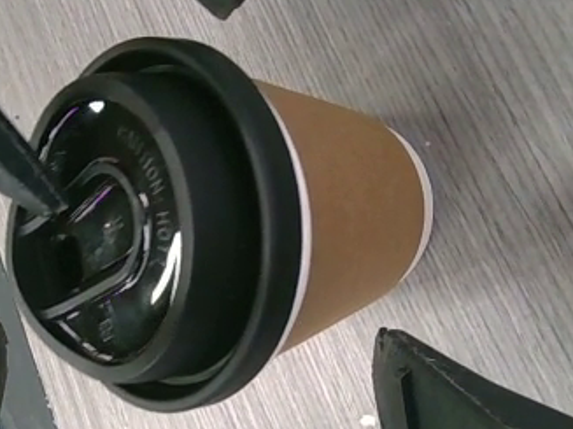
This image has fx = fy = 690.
(1) From the wrist camera view, how far is the cup near x=242, y=212 from the fingertips? Report lengths in millimeters.
Solution: 32
